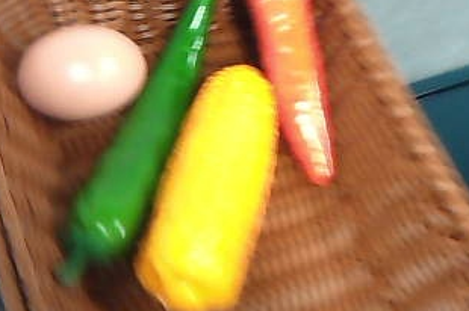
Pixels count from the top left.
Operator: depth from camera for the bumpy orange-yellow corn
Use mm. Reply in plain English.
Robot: The bumpy orange-yellow corn sits about 296 mm away.
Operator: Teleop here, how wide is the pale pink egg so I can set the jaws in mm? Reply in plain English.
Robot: The pale pink egg: about 60 mm.
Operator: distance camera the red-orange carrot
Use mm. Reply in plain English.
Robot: About 350 mm.
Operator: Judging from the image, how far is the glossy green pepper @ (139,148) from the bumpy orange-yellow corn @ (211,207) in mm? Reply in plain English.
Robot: Just about 53 mm.
